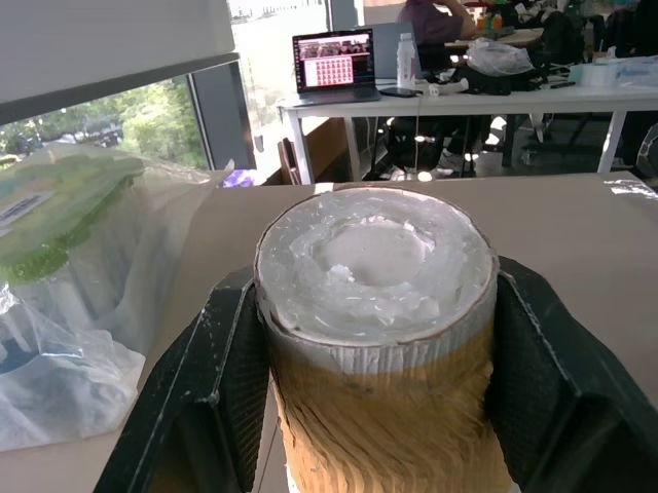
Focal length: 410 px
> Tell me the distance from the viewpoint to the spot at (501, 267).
I'd estimate 82 mm.
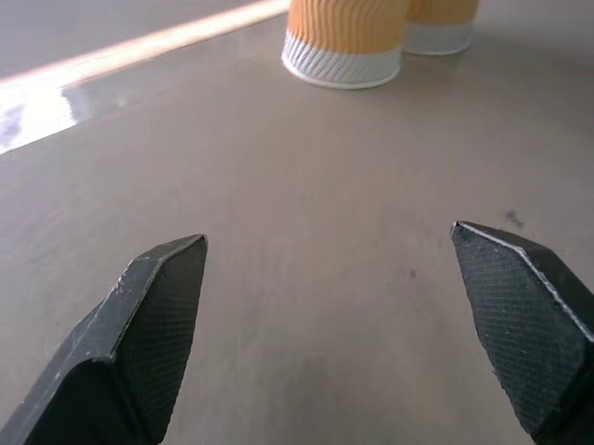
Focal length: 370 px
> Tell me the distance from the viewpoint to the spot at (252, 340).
I'd estimate 110 mm.
